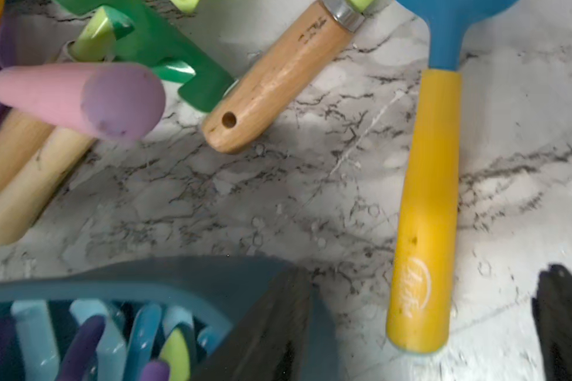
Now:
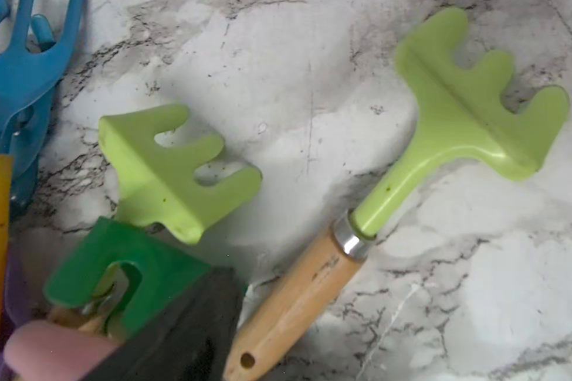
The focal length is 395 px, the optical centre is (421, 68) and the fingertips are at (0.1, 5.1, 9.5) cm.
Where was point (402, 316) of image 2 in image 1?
[383, 120]
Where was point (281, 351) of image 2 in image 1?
[263, 118]
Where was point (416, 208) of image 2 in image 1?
[410, 22]
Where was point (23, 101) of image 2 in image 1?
out of view
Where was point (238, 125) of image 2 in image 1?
out of view
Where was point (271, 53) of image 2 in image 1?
out of view
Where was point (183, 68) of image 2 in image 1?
out of view
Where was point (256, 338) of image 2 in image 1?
[238, 99]
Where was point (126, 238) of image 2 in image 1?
out of view
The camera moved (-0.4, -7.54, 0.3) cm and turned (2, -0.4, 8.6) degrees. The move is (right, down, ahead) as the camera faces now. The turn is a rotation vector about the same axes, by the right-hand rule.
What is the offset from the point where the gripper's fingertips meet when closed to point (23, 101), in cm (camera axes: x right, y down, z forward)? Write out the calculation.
In image 1: out of view, so can't triangulate
Depth by eye ≈ 22.2 cm
Right of the camera ≈ -22.4 cm
Down from the camera ≈ 1.7 cm
From the fingertips = (right, down, depth) - fingertips = (-22.4, 1.7, 22.2) - (0.1, 5.1, 9.5) = (-22.5, -3.4, 12.7) cm
Would closing now pinch that exact spot? no
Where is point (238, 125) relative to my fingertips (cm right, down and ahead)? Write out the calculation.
In image 1: out of view, so can't triangulate
Depth by eye ≈ 21.1 cm
Right of the camera ≈ -9.8 cm
Down from the camera ≈ 2.8 cm
From the fingertips = (right, down, depth) - fingertips = (-9.8, 2.8, 21.1) - (0.1, 5.1, 9.5) = (-9.9, -2.3, 11.6) cm
Would closing now pinch that exact spot? no
